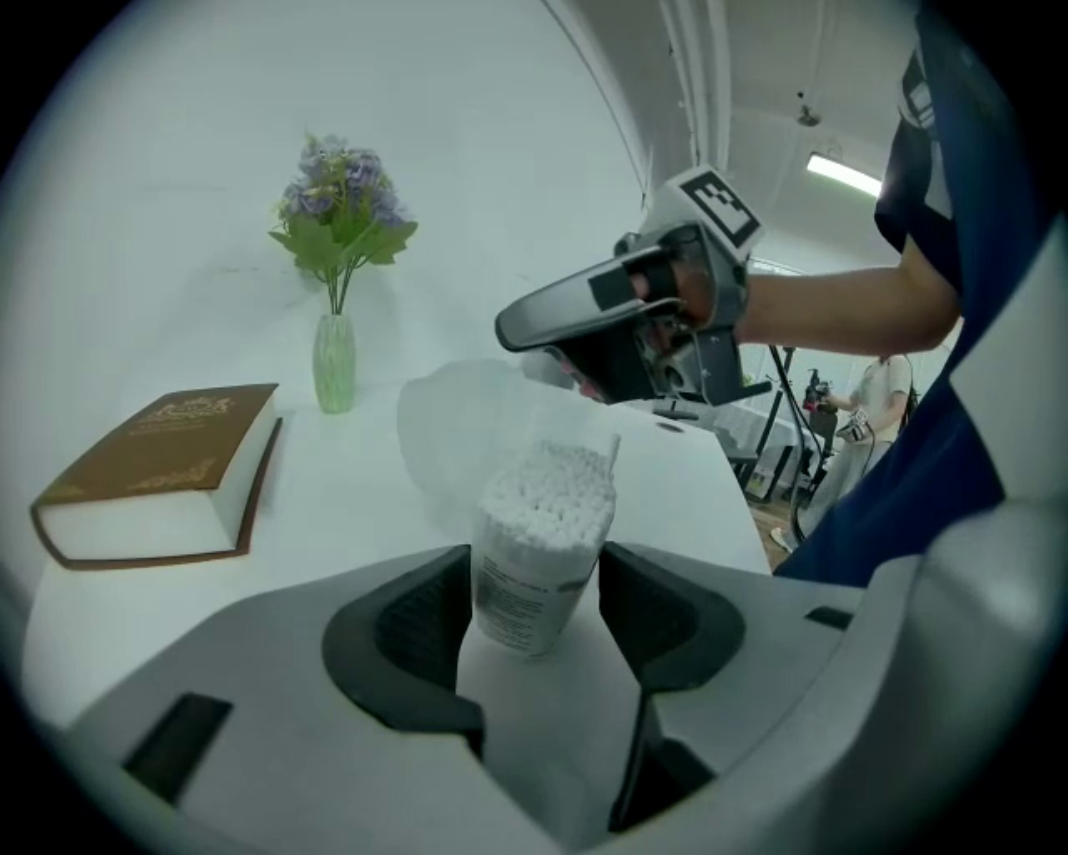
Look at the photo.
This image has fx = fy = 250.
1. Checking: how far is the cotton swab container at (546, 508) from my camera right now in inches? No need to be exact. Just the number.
3
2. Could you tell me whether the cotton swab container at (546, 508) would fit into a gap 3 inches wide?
yes
